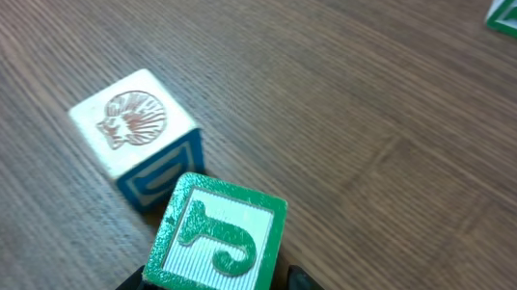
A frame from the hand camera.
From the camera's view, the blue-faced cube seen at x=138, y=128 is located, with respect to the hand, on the left.
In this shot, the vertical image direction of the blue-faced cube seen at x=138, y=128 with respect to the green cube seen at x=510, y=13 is down.
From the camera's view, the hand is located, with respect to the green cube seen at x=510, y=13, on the left.
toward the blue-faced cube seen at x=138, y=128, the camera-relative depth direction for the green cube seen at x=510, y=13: closer
